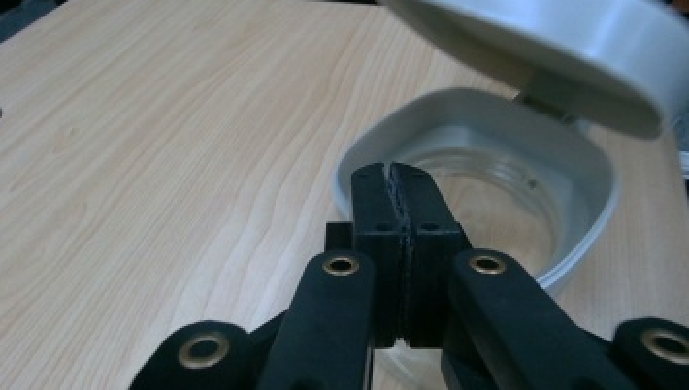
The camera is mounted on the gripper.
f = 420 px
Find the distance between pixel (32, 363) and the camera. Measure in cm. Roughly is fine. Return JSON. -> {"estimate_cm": 21}
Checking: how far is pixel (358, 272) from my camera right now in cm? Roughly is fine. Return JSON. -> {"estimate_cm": 8}
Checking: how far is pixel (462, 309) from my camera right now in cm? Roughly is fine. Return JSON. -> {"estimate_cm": 7}
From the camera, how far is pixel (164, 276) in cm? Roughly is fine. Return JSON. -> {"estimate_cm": 24}
